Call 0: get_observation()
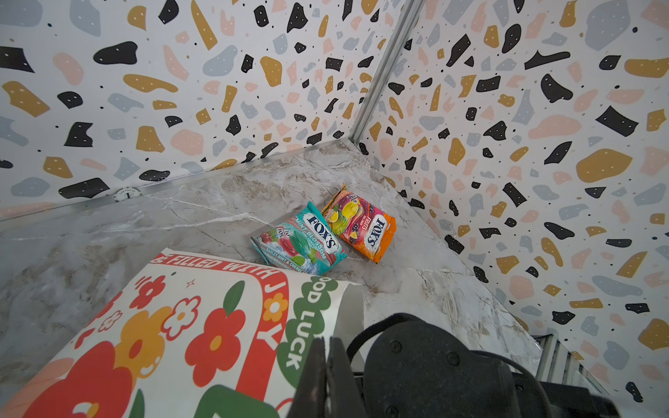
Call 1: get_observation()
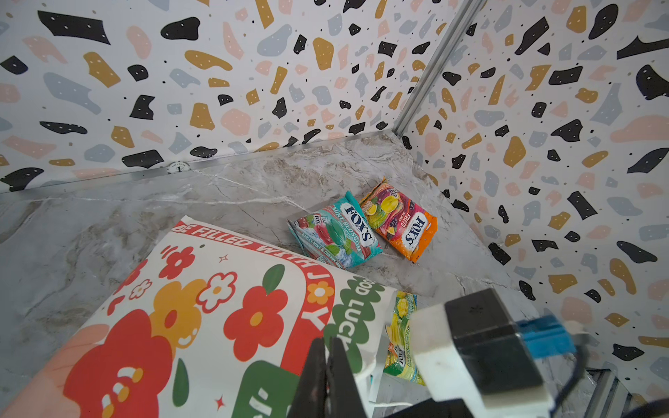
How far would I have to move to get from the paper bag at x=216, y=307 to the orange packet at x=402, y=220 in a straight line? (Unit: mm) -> Around 405mm.
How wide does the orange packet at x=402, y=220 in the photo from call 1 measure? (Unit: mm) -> Around 160mm.
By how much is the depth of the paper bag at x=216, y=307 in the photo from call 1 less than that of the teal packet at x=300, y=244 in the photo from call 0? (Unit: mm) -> 264mm.
